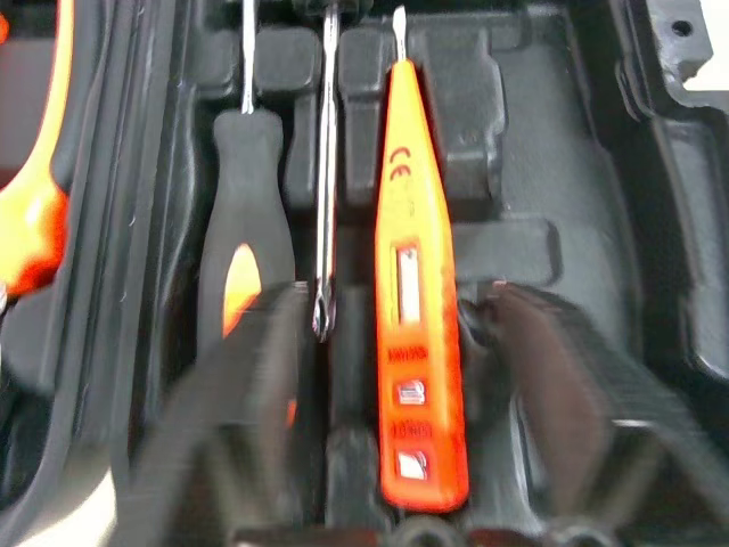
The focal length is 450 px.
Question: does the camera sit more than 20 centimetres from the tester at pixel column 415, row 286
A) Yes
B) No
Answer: B) No

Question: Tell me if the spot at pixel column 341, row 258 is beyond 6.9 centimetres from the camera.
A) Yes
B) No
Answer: A) Yes

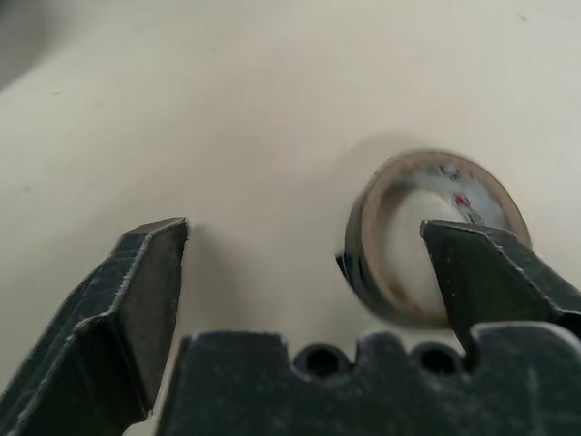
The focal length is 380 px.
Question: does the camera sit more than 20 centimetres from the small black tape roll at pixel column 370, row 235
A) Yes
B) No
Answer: B) No

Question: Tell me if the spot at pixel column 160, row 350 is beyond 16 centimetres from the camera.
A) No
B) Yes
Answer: A) No

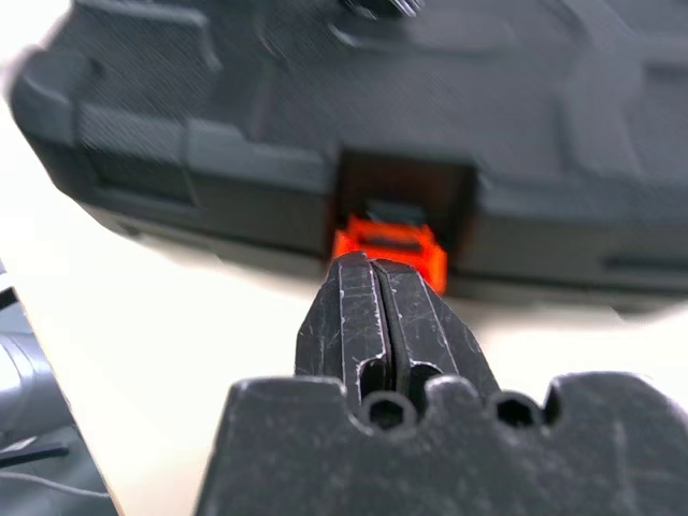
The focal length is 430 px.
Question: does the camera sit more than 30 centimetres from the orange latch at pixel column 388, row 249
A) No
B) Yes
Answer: A) No

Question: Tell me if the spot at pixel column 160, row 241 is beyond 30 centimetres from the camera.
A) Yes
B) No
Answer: B) No

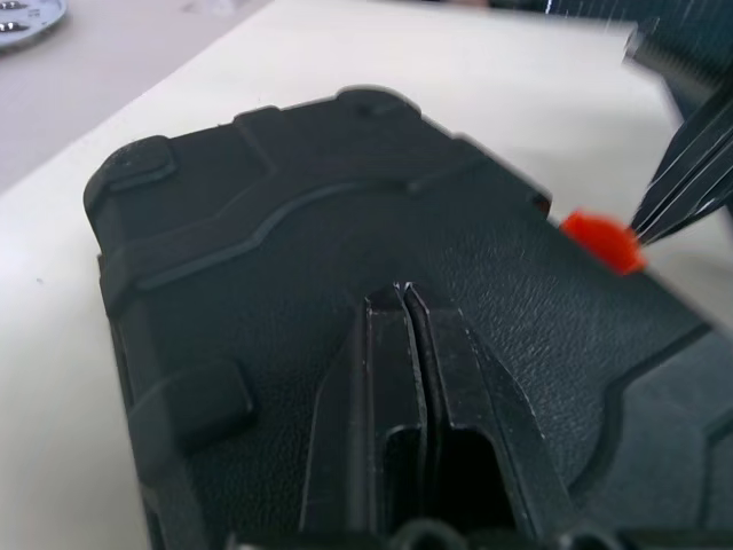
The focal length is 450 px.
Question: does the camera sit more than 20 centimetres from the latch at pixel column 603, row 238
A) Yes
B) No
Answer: B) No

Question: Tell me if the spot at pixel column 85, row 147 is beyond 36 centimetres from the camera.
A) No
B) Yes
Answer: A) No

